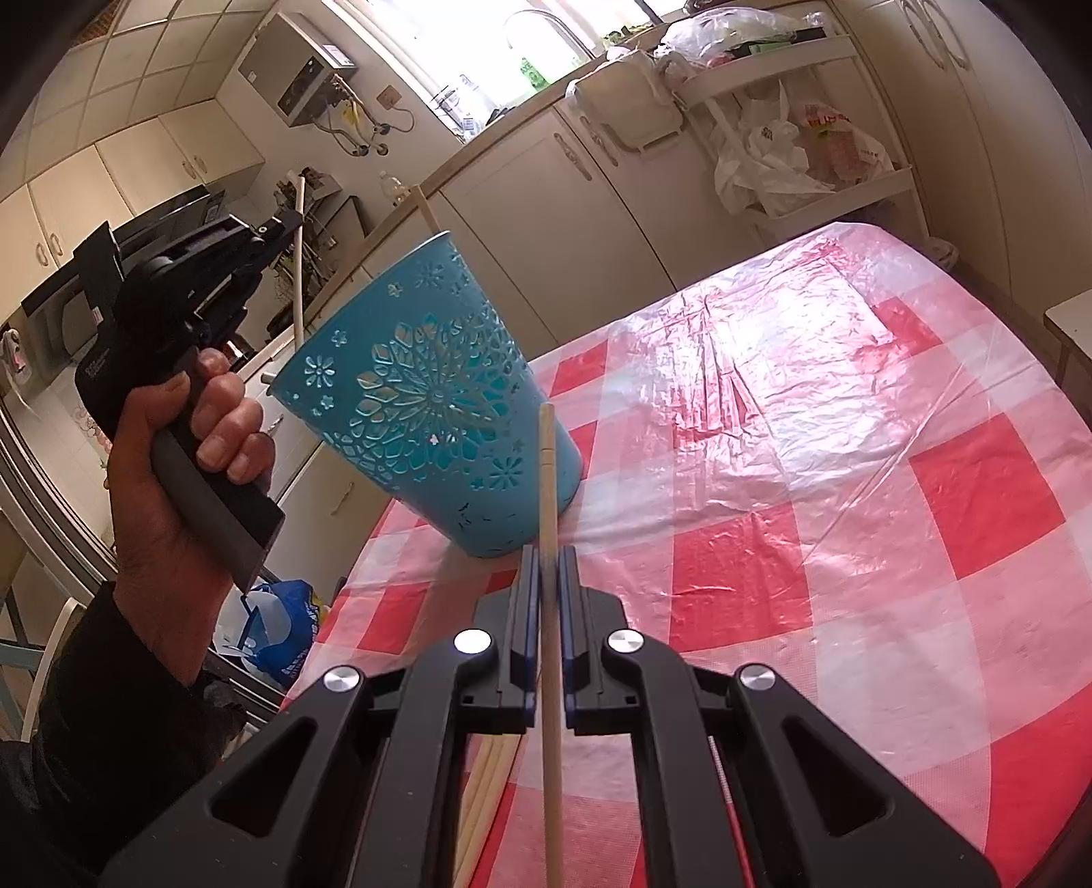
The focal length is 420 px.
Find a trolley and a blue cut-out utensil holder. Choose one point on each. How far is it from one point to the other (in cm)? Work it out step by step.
Trolley: at (797, 137), depth ≈ 48.1 cm
Blue cut-out utensil holder: at (437, 389), depth ≈ 18.3 cm
Difference in the image plane ≈ 72.8 cm
Depth difference = 48.1 − 18.3 = 29.8 cm
Total distance = √(difference in the image plane² + depth difference²) = √(72.8² + 29.8²) = 78.7 cm
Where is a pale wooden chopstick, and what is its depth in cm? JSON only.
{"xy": [546, 472], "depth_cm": 15.2}
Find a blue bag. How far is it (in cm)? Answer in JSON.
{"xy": [286, 629], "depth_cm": 63.0}
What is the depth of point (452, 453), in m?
0.198
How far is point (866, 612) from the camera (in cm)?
10.0
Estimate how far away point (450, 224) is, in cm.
97.1
